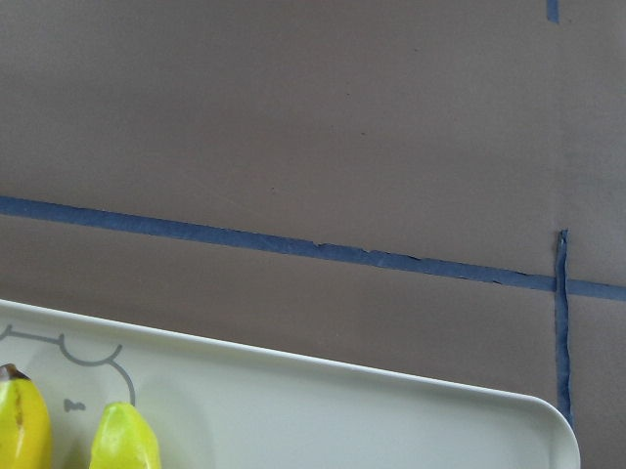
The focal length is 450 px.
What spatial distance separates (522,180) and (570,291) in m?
0.080

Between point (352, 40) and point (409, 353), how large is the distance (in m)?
0.209

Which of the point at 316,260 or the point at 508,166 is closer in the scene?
the point at 316,260

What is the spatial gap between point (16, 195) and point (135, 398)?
0.417ft

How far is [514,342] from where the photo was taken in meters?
0.282

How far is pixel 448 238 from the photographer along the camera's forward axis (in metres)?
0.290

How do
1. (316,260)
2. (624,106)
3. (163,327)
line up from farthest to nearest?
1. (624,106)
2. (316,260)
3. (163,327)

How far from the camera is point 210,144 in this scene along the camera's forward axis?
27.4cm

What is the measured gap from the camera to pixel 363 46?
0.310 metres

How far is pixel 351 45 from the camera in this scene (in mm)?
308

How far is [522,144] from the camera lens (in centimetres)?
31.7

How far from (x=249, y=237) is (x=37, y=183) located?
12.0 cm

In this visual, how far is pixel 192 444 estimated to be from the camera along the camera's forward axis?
0.234m

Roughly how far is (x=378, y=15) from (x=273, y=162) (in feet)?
0.446

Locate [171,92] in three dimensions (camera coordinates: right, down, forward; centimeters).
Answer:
(-8.6, -8.8, 27.7)

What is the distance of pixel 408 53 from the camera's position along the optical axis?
0.316 metres

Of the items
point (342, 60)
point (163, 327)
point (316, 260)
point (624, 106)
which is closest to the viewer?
point (163, 327)

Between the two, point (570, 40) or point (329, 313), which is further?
point (570, 40)

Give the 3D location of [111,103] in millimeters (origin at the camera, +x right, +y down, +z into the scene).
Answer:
(-119, -79, 268)

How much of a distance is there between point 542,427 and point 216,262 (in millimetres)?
214

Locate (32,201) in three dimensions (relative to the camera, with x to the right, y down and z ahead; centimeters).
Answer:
(-15.3, -1.9, 24.8)

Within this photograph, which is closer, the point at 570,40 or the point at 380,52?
the point at 380,52

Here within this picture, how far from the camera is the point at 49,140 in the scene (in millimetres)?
257
